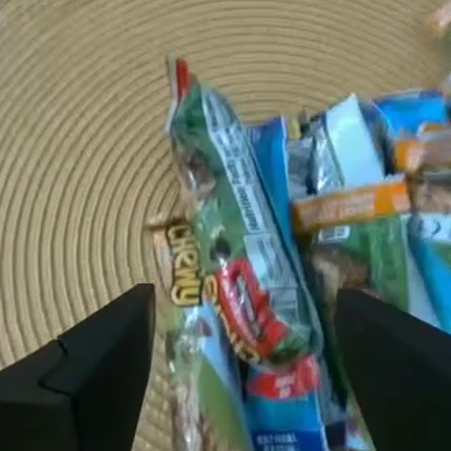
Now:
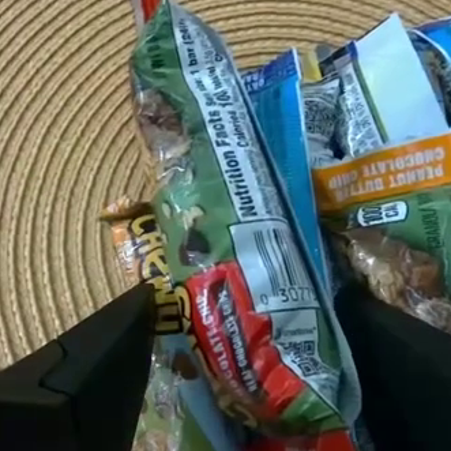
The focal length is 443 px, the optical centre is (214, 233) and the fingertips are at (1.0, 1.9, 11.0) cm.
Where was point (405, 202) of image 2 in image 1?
[349, 226]
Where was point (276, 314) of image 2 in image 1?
[272, 290]
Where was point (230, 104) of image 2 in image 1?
[241, 154]
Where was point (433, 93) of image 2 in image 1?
[375, 153]
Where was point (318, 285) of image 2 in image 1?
[297, 274]
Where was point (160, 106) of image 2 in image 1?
[193, 156]
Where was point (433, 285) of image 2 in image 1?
[364, 280]
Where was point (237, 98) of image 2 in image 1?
[245, 150]
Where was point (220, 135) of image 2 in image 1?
[234, 176]
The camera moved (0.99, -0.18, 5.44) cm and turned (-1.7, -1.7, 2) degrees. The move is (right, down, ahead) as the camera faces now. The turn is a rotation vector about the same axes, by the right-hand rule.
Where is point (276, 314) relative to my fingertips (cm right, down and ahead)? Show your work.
In image 1: (272, 290)
Lens distortion: small
Corrected for the turn = (272, 290) rotated by (1.7, 1.7, -2) degrees = (287, 275)
Disparity in y = 275 − 314 = -39 px
Pixels from centre = 275 − 233 = 42 px
Depth = (focal length × move down − pixels from centre × move ahead) ÷ disparity = (443 × (-0.18) − 42 × 5.44) ÷ (-39) = (-79.74 − 228.48) ÷ (-39) = -308.22 ÷ (-39) = 7.9 cm
Right of the camera = (x − centre x) × depth ÷ focal length = (276 − 214) × 7.9 ÷ 443 = 1.1 cm
Down from the camera = (y − centre y) × depth ÷ focal length = (314 − 233) × 7.9 ÷ 443 = 1.4 cm
Offset = (right, down, depth) − fingertips = (1.1, 1.4, 7.9) − (1.0, 1.9, 11.0) = (0.1, -0.5, -3.1) cm
Between the fingers? maybe
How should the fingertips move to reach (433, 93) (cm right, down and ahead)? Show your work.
In image 1: (375, 153)
Lens distortion: small
Corrected for the turn = (375, 153) rotated by (1.7, 1.7, -2) degrees = (388, 132)
Disparity in x = 388 − 433 = -45 px
Pixels from centre = 388 − 214 = 174 px
Depth = (focal length × move right − pixels from centre × move ahead) ÷ disparity = (443 × 0.99 − 174 × 5.44) ÷ (-45) = (438.57 − 946.56) ÷ (-45) = -507.99 ÷ (-45) = 11.3 cm
Right of the camera = (x − centre x) × depth ÷ focal length = (433 − 214) × 11.3 ÷ 443 = 5.6 cm
Down from the camera = (y − centre y) × depth ÷ focal length = (93 − 233) × 11.3 ÷ 443 = -3.6 cm
Offset = (right, down, depth) − fingertips = (5.6, -3.6, 11.3) − (1.0, 1.9, 11.0) = (4.6, -5.5, 0.3) cm
Between the fingers? no
